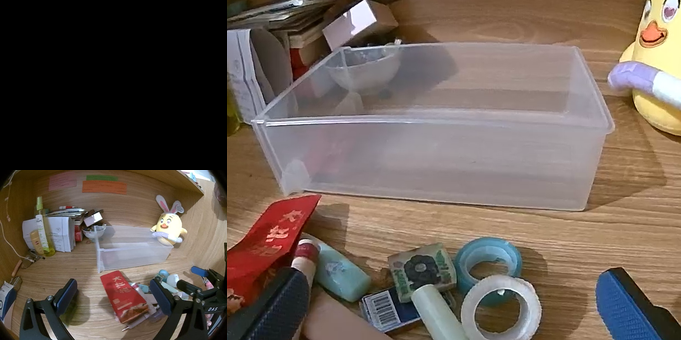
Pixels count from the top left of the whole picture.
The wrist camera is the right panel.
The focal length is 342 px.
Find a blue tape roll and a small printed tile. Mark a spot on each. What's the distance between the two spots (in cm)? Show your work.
Blue tape roll: pixel (486, 254), depth: about 20.5 cm
Small printed tile: pixel (425, 271), depth: about 18.7 cm
Difference across the image: about 3.7 cm
Depth difference = 20.5 - 18.7 = 1.8 cm
Straight-line distance = sqrt(difference across the image^2 + depth difference^2) = sqrt(3.7^2 + 1.8^2) = 4.1 cm
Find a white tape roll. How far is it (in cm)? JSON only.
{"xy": [501, 311], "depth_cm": 18.1}
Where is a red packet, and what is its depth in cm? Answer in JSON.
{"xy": [258, 250], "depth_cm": 19.7}
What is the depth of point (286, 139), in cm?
23.6
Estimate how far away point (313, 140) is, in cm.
23.2
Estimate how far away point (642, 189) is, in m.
0.248
